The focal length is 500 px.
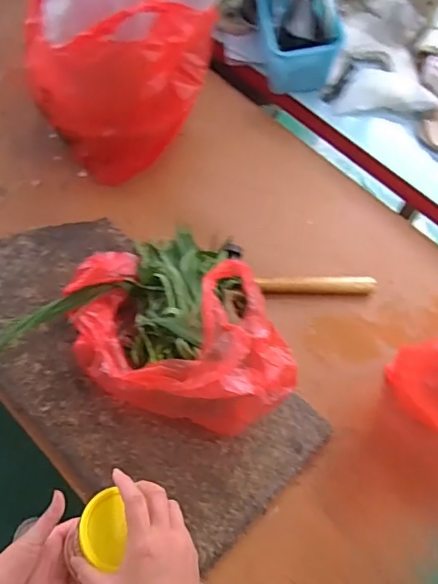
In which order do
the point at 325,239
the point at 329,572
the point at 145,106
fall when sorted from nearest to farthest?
the point at 329,572
the point at 145,106
the point at 325,239

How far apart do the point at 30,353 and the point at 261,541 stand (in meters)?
0.415

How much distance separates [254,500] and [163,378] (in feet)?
0.705

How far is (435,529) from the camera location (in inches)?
26.38

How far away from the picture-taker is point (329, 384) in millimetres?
759

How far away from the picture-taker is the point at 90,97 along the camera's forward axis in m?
0.754

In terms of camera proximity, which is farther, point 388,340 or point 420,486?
point 388,340

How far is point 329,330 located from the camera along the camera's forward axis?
2.635ft

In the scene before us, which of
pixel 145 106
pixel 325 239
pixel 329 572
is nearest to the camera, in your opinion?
pixel 329 572

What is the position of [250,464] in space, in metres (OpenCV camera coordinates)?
(0.043, 0.237, 0.671)

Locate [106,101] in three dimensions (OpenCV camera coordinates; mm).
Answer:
(-172, -284, 766)

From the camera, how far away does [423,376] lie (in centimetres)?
64.4

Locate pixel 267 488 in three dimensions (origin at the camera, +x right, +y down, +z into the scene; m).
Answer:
(0.064, 0.265, 0.660)

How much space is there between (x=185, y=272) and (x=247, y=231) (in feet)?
0.631

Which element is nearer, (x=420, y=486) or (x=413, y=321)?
(x=420, y=486)

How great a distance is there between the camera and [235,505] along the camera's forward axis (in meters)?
0.644

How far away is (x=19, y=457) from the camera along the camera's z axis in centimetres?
137.9

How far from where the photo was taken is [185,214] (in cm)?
86.8

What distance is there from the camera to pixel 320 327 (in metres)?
0.805

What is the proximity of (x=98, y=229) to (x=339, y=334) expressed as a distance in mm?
419

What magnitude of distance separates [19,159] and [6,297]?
28.1 cm

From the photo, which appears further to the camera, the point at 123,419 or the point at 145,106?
the point at 145,106

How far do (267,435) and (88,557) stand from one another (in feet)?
1.123
